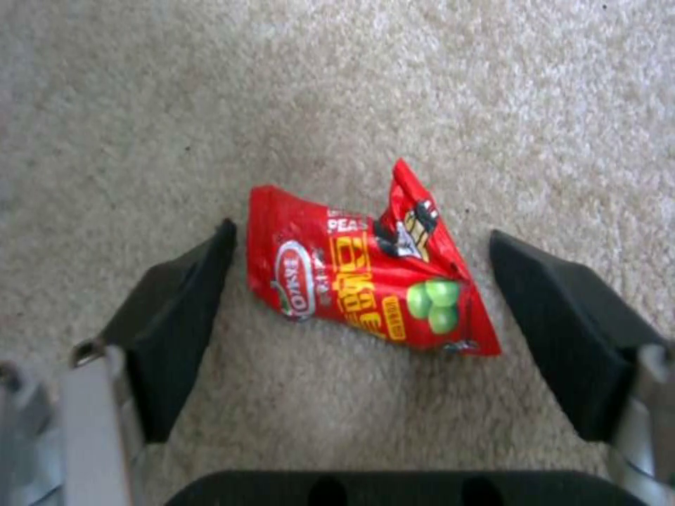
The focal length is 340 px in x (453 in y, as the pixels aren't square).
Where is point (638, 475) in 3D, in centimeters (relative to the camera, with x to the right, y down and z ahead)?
(6.1, 3.4, 6.9)

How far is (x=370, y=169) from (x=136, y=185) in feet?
0.29

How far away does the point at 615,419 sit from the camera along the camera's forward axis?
0.250 ft

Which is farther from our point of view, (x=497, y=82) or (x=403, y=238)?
(x=497, y=82)

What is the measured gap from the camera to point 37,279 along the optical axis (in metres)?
0.12

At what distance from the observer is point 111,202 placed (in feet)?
0.41

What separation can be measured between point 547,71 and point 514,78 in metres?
0.02

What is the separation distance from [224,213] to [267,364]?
0.147ft

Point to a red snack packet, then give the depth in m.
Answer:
[366, 288], 0.102 m

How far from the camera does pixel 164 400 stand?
0.08m

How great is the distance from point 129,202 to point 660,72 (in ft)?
0.76

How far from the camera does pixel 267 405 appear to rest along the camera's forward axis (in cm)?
11.0

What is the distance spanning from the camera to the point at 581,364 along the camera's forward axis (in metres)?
0.08

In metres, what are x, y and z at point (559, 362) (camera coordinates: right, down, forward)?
(0.059, 0.021, 0.090)

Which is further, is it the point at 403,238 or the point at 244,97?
the point at 244,97

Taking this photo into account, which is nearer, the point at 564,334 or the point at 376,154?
the point at 564,334

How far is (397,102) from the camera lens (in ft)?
0.47

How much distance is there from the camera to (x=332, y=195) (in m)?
0.13
